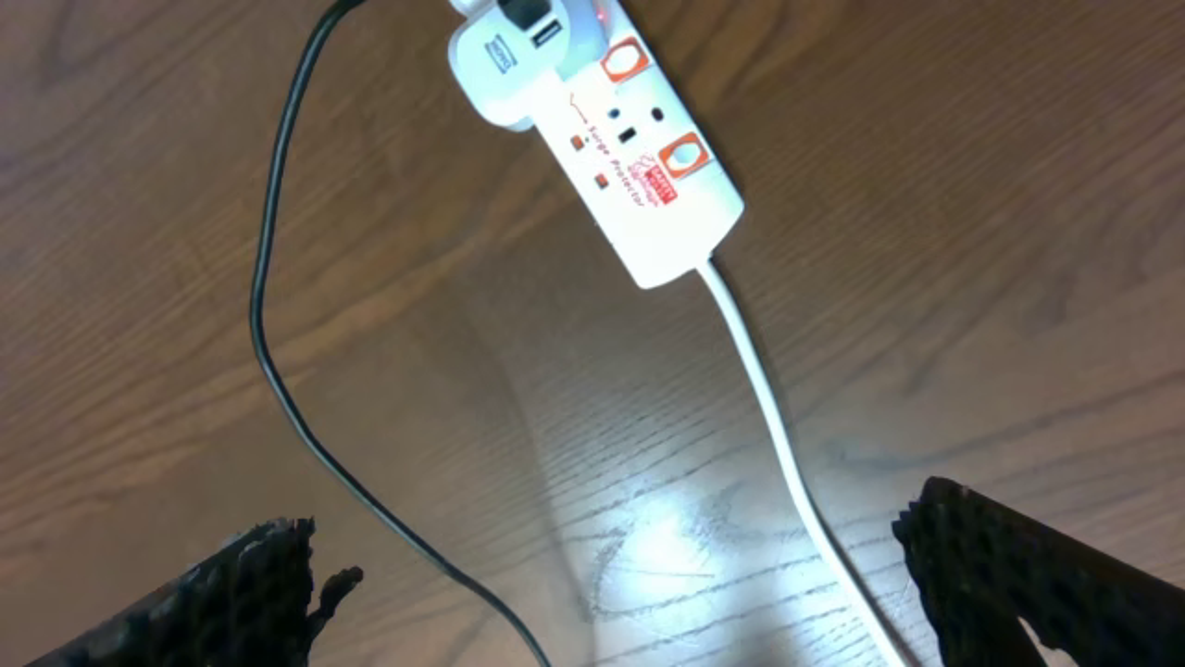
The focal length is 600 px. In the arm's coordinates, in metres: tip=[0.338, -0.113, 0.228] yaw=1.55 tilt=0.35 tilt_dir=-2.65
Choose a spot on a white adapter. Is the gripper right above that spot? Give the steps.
White adapter: at (552, 62)
Going straight down, the gripper lands at: (666, 342)
Gap right in the picture ≈ -0.048 m
Gap up in the picture ≈ 0.130 m
Picture right, in the arm's axes = (cos(yaw), sin(yaw)) = (cos(1.55), sin(1.55)) = (0.021, 1.000)
Picture up, in the arm's axes = (-sin(yaw), cos(yaw)) = (-1.000, 0.021)
Move = gap right · picture right + gap up · picture up = -0.048 · (0.021, 1.000) + 0.130 · (-1.000, 0.021) = (-0.131, -0.045) m
Goal = tip + move = (0.338, -0.113) + (-0.131, -0.045) = (0.207, -0.158) m
Length of the move = √((-0.131)² + (-0.045)²) = 0.139 m
Lined up (within 0.02 m)? 0.139 ≥ 0.02, so no
